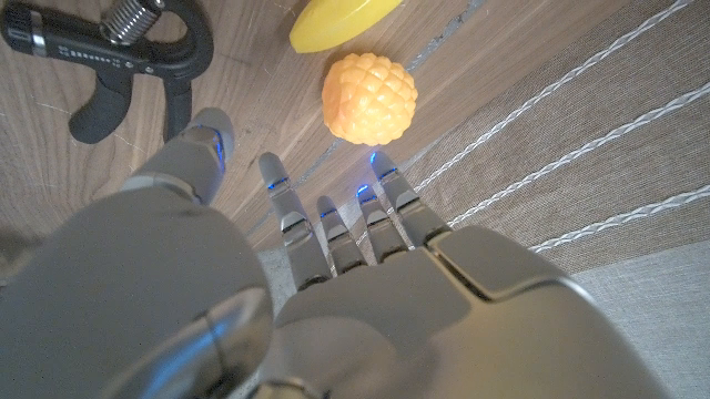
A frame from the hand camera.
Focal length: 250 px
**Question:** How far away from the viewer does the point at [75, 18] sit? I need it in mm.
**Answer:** Approximately 152 millimeters.

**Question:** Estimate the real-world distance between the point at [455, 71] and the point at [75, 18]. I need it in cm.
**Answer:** Approximately 37.7 centimeters.

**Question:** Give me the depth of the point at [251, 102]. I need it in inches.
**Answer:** Approximately 10.5 inches.

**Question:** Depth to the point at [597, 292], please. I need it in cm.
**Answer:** Approximately 38.7 centimeters.

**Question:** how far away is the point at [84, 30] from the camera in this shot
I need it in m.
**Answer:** Approximately 0.152 meters.

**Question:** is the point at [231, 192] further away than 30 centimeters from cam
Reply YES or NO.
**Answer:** YES.

